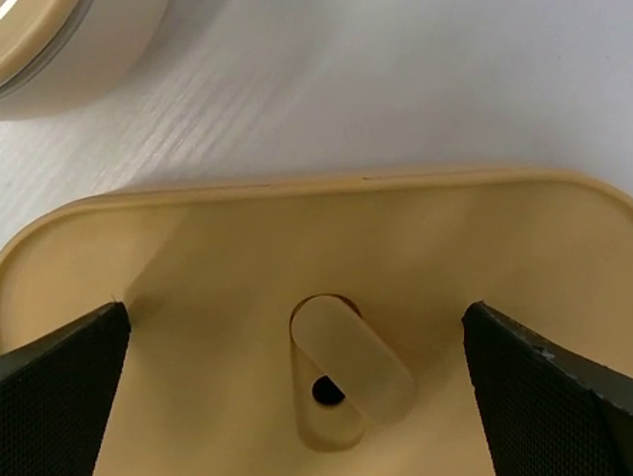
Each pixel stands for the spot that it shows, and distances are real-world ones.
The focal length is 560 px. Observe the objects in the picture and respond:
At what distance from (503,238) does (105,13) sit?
0.111 m

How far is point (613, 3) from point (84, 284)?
180mm

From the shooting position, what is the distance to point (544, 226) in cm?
14.2

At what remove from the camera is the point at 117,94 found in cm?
18.1

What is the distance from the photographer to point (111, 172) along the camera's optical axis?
186 millimetres

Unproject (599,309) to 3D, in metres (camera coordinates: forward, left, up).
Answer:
(0.146, -0.074, -0.019)

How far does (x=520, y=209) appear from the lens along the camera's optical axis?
14.1cm

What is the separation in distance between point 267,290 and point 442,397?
0.056 m

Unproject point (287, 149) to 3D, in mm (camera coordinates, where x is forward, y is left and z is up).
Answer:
(185, 10, 29)

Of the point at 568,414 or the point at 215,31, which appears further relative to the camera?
the point at 215,31

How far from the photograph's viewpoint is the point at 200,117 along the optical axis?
0.599 ft

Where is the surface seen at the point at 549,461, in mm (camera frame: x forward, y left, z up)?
(101, -42, -40)

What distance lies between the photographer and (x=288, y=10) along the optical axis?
176mm

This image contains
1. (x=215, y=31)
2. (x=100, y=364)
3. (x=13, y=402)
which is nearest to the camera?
(x=13, y=402)

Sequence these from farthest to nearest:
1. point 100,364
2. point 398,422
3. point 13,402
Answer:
1. point 398,422
2. point 100,364
3. point 13,402

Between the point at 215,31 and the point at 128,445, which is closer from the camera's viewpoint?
the point at 128,445

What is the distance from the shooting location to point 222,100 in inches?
7.15

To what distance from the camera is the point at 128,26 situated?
14.9 cm

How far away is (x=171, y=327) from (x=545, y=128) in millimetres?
134

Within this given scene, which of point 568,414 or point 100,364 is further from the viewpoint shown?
point 100,364

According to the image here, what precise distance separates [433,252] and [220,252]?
0.055 metres

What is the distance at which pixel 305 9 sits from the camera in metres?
0.176

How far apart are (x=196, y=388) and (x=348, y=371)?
0.042 meters
